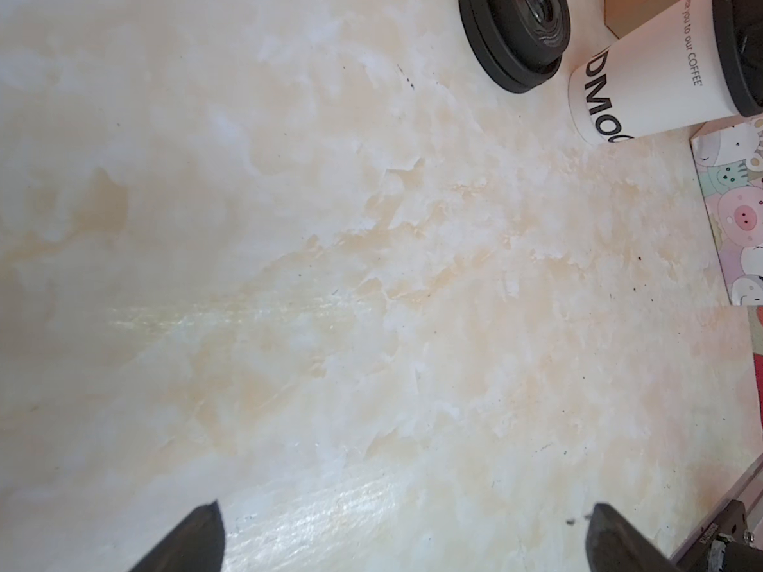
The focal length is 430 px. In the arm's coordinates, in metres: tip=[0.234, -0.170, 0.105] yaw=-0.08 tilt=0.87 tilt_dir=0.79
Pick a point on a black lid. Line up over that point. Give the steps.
Black lid: at (731, 8)
Where the gripper would land: (250, 449)
Offset right in the image ≈ 0.231 m
Offset up in the image ≈ 0.220 m
Image right, in the arm's axes = (cos(yaw), sin(yaw)) = (cos(-0.08), sin(-0.08)) = (0.997, -0.080)
Image up, in the arm's axes = (-sin(yaw), cos(yaw)) = (0.080, 0.997)
Move = offset right · image right + offset up · image up = 0.231 · (0.997, -0.080) + 0.220 · (0.080, 0.997) = (0.248, 0.201) m
New position = tip + move = (0.234, -0.170) + (0.248, 0.201) = (0.482, 0.031) m
Distance to move = √(0.248² + 0.201²) = 0.319 m
Already lined up (within 0.02 m)? 0.319 ≥ 0.02, so no
